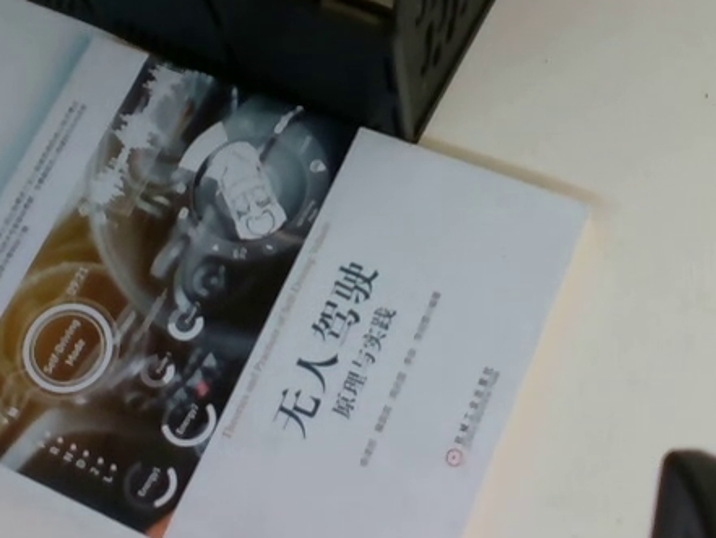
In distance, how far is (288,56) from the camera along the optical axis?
399mm

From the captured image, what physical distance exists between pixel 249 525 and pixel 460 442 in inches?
3.43

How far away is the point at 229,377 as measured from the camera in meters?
0.402

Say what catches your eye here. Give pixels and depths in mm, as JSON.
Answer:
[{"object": "stand", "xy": [226, 8], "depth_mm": 387}]

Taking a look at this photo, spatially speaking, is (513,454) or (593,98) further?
(593,98)

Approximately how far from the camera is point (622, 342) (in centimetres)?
39.5

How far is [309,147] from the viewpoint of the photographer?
43.5 cm

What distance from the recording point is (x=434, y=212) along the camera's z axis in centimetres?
41.6

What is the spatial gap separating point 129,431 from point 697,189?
0.254m

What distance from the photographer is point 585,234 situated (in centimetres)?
41.1

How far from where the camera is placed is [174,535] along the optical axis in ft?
1.260

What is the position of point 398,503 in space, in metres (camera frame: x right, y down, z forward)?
(0.015, 0.089, 0.375)

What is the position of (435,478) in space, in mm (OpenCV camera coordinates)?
(30, 80, 376)

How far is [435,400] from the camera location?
38.7 centimetres

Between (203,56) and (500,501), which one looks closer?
(500,501)

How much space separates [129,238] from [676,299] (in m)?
0.231

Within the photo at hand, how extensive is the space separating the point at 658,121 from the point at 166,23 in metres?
0.217

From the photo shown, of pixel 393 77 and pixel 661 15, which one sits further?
pixel 661 15
